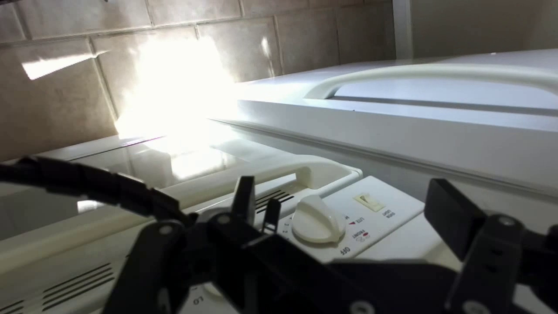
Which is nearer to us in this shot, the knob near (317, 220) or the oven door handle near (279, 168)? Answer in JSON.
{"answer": "knob"}
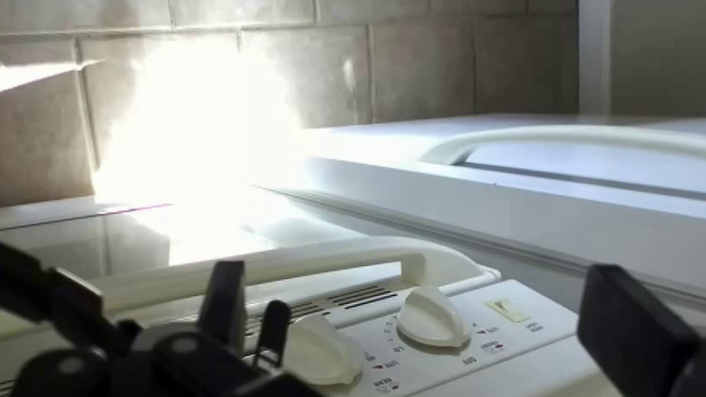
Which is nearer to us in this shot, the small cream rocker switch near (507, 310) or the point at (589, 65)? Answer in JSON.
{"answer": "small cream rocker switch near (507, 310)"}
